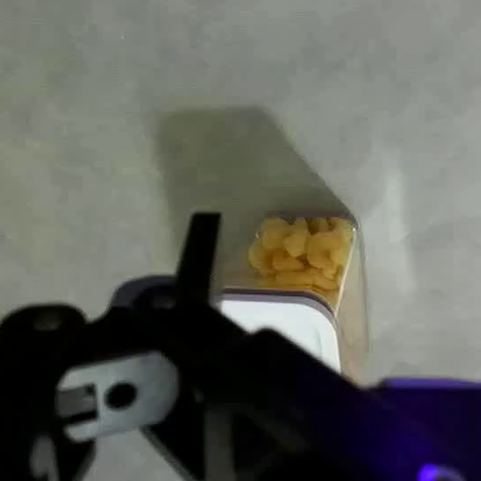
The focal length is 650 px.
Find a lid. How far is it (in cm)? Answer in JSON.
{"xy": [290, 316], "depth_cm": 41.2}
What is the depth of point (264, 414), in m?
0.08
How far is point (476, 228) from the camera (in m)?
0.53
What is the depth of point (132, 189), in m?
0.60
